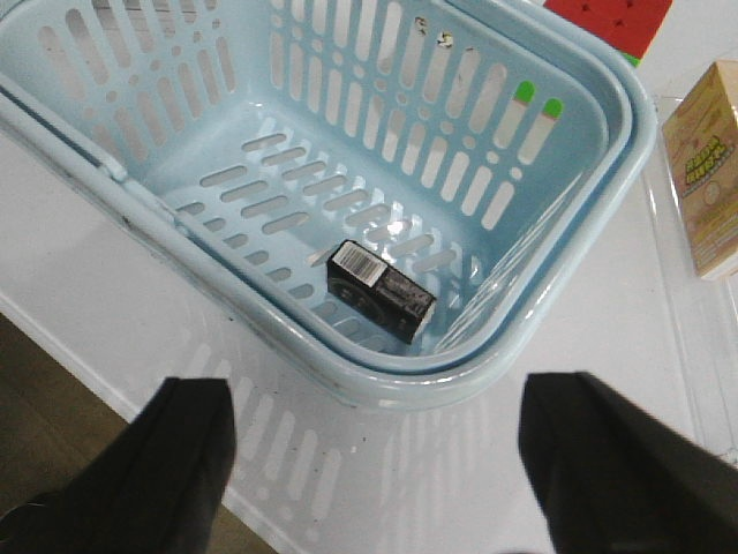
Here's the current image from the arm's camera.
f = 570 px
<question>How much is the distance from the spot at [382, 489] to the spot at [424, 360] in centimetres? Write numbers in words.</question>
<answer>Nineteen centimetres</answer>
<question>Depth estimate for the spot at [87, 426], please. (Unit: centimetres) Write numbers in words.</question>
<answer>One hundred eleven centimetres</answer>
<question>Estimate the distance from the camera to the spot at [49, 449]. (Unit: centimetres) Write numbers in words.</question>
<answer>One hundred eight centimetres</answer>
